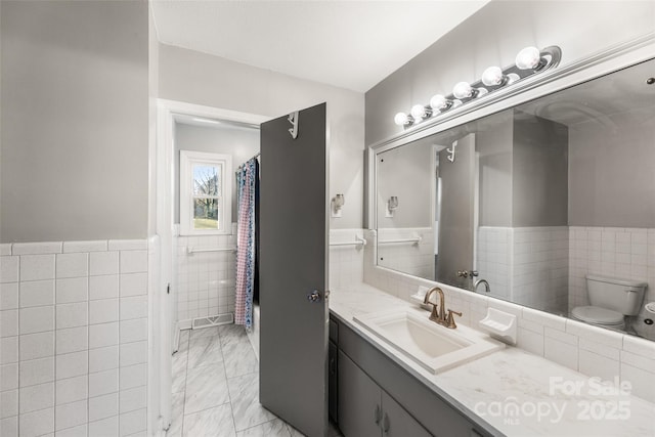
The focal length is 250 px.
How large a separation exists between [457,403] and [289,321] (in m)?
1.05

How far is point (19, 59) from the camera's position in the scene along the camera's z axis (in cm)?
110

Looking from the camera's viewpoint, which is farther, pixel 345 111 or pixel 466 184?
pixel 345 111

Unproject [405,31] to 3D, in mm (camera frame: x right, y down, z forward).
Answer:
(481, -1151, 1544)

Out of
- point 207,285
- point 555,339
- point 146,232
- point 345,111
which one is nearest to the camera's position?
point 555,339

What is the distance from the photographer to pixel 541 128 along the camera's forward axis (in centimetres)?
114

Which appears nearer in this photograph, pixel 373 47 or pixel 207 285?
pixel 373 47

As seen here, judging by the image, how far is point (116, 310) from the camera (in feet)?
4.09

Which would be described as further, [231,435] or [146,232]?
[231,435]

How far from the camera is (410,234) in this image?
1904mm

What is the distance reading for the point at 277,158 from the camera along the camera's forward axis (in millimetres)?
1673

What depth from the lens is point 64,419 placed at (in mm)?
1158

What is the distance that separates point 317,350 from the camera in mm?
1461

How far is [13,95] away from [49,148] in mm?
248

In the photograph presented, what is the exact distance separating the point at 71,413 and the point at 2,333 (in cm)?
47

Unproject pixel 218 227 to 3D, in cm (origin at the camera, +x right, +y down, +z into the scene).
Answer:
(-138, 12, 319)

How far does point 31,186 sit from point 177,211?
6.27 ft

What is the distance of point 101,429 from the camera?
1.22m

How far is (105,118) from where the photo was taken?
48.4 inches

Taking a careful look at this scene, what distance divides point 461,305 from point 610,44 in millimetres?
1260

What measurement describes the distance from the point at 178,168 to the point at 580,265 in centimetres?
351

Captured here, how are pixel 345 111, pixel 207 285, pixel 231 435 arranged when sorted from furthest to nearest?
1. pixel 207 285
2. pixel 345 111
3. pixel 231 435

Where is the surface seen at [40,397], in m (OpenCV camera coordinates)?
(-1.29, 0.80, 1.13)
